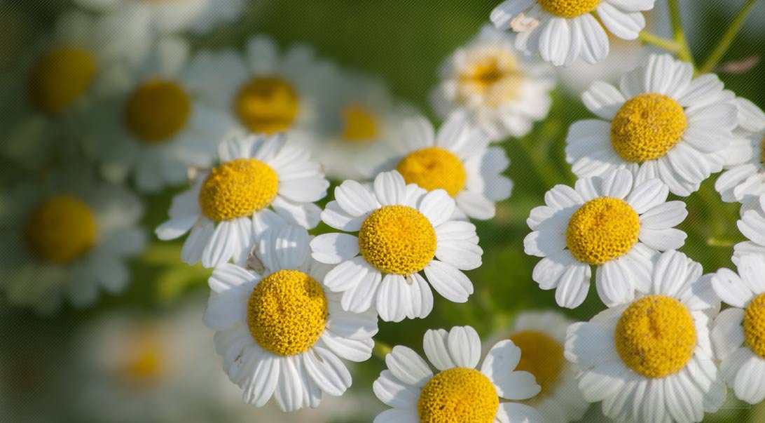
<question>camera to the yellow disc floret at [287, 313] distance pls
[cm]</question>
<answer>about 12.3 cm</answer>
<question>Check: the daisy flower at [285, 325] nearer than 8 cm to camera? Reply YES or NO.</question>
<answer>NO</answer>
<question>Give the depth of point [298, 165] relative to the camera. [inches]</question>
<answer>about 5.6 in</answer>
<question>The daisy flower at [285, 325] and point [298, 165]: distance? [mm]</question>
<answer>about 25 mm</answer>
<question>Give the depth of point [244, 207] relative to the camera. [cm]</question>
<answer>about 13.6 cm</answer>
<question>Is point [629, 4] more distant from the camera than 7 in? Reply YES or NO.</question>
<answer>NO</answer>
